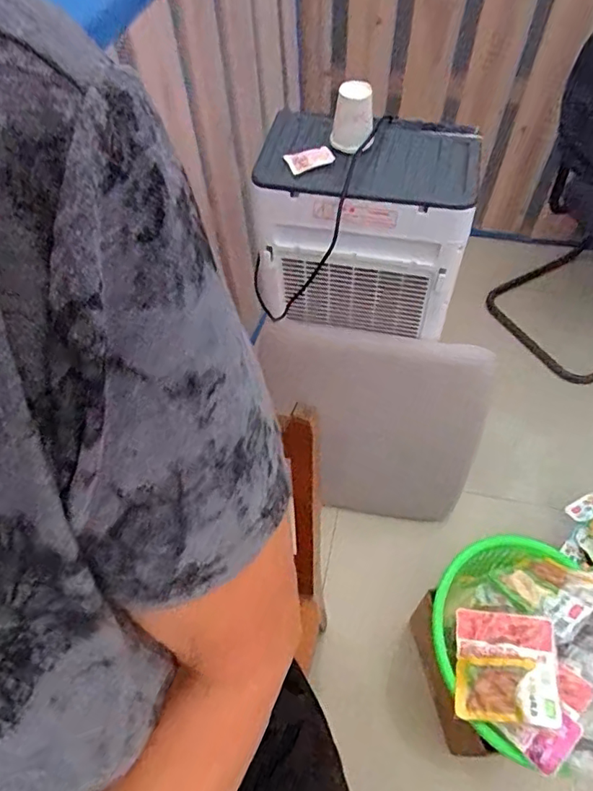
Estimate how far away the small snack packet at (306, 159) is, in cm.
87.8
